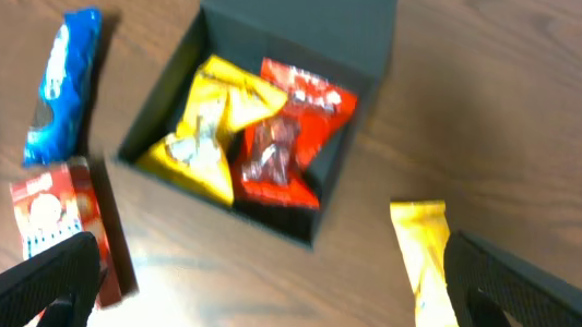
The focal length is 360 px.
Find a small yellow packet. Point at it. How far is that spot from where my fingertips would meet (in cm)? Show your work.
Where the fingertips would meet: pixel (265, 259), depth ≈ 9.5 cm
Small yellow packet: pixel (234, 99), depth ≈ 36.1 cm
Ahead = object depth - fingertip depth = 36.1 - 9.5 = 26.6 cm
Right of the fingertips ≈ -3.2 cm
Down from the fingertips ≈ -6.5 cm
Straight-line distance = √(ahead² + right² + down²) = √(26.6² + (-3.2)² + (-6.5)²) = 27.6 cm
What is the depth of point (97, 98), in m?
0.41
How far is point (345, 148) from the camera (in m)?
0.39
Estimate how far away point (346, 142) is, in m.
0.39
